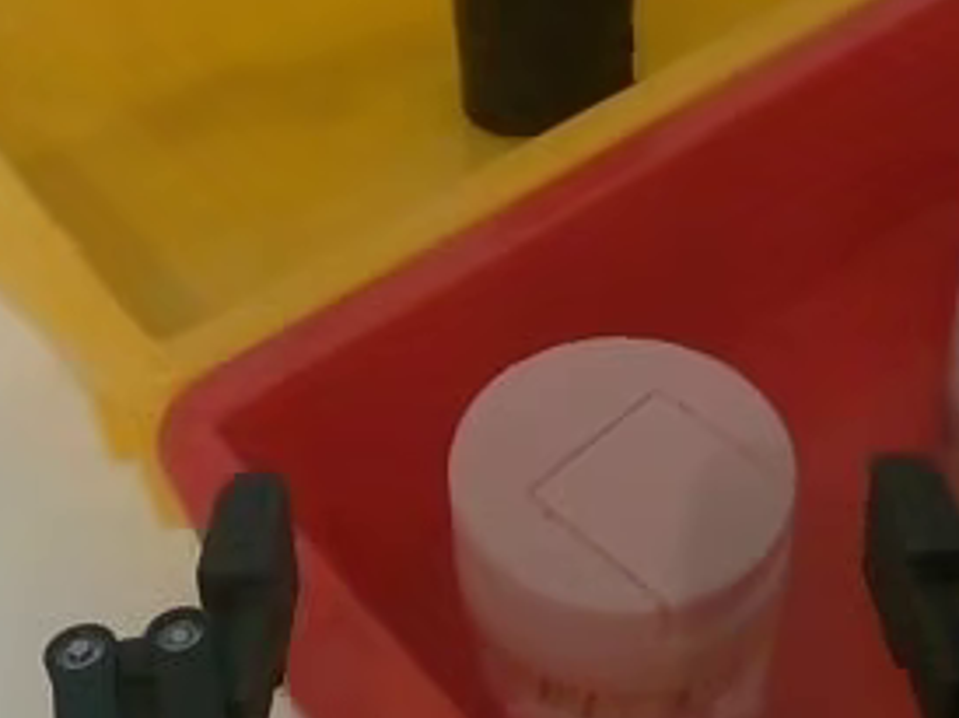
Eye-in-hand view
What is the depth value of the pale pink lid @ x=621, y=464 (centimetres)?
19.9
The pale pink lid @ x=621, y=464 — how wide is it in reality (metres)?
0.047
